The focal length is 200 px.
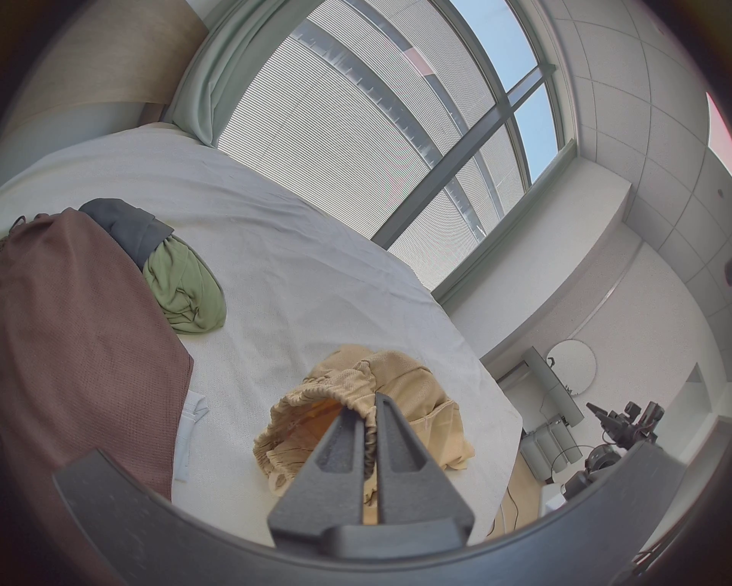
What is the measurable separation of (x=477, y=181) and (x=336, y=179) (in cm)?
121.9

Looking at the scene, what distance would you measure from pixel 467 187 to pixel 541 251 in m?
1.065

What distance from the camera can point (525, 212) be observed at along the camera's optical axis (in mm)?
1704

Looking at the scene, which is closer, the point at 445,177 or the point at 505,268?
the point at 445,177

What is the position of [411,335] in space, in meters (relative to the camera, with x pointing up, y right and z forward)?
(-0.136, 0.146, 0.622)

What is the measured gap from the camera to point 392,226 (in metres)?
1.506

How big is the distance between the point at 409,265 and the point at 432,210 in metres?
0.532

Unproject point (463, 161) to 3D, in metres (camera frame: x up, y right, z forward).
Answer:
(0.995, 0.731, 1.224)

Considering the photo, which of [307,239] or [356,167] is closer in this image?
[307,239]

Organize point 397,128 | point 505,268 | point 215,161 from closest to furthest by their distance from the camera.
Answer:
point 215,161
point 397,128
point 505,268

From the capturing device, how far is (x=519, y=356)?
1960 mm

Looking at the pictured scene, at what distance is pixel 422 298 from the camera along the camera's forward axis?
1.163 meters

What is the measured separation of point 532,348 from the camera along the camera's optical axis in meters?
1.755

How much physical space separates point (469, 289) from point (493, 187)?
42.74 inches

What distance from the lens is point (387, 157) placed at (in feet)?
3.807

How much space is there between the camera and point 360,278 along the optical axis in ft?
2.272

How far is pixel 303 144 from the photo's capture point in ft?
2.992

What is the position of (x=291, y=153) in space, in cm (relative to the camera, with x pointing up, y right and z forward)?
(78.2, -41.4, 92.0)

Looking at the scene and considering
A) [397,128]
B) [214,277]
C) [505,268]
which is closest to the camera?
[214,277]

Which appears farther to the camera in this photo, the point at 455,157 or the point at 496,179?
the point at 496,179

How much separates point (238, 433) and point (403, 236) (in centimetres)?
159.2

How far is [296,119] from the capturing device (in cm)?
80.1

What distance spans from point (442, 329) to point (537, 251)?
166.2 cm
